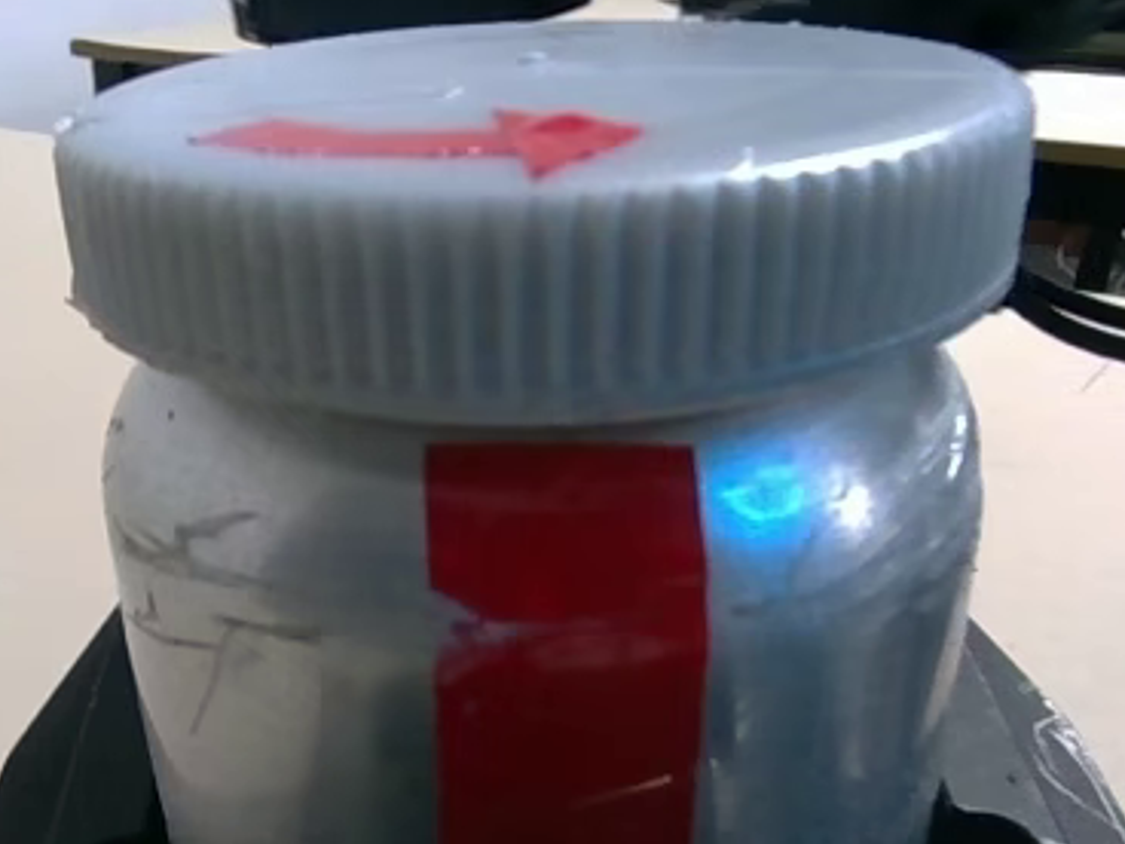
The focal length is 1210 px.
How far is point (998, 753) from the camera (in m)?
0.084
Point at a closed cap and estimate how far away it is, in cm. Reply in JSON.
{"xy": [542, 215], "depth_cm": 5.8}
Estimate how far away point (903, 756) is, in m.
0.077
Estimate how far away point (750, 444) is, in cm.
6.6
